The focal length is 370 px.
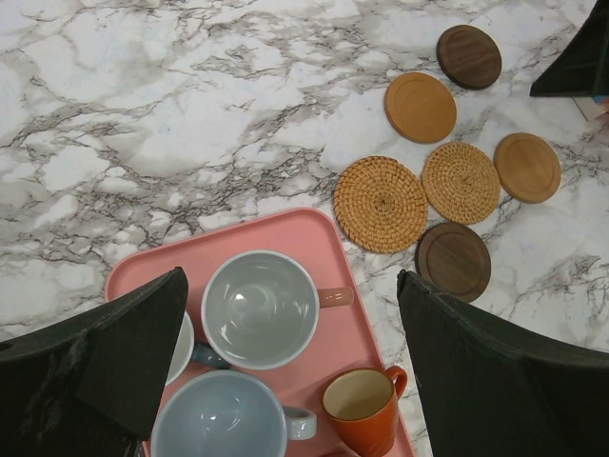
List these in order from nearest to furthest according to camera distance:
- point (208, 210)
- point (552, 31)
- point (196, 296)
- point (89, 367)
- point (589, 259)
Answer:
point (89, 367), point (196, 296), point (208, 210), point (589, 259), point (552, 31)

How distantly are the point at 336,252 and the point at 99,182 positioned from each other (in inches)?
9.39

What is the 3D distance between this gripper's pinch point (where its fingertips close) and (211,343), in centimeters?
12.0

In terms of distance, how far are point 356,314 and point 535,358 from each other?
0.312 m

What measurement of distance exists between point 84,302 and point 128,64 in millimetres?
242

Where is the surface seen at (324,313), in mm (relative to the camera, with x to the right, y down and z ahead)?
(17, 79, 366)

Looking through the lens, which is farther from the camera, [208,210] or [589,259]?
[589,259]

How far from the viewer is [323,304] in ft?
0.945

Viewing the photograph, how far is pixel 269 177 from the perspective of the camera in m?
0.386

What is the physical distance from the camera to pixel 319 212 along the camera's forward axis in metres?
0.376

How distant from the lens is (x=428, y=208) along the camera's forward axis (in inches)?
16.35

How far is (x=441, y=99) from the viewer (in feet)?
1.457

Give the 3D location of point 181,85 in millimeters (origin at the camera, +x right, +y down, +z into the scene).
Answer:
(-132, -155, 388)

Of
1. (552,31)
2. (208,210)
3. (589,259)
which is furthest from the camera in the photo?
(552,31)

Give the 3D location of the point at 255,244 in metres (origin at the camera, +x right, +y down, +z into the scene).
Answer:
(-0.050, 0.011, 0.366)

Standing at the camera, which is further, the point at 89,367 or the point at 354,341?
the point at 354,341

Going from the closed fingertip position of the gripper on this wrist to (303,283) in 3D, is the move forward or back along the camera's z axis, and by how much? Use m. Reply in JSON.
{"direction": "forward", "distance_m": 0.122}

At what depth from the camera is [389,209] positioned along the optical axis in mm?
400

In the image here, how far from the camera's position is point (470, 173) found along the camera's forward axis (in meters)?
0.430

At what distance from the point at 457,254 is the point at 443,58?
24.6 centimetres

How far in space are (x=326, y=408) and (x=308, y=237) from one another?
0.520 feet

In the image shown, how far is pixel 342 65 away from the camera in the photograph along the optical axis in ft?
1.419

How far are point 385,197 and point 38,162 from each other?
1.122ft

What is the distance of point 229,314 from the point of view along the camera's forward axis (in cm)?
30.8

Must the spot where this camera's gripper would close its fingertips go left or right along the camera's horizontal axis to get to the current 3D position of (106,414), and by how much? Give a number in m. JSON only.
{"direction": "left", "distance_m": 0.043}

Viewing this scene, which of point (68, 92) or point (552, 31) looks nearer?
point (68, 92)

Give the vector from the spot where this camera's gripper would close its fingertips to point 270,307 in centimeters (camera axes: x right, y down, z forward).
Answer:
(-2.5, 4.5, 17.1)
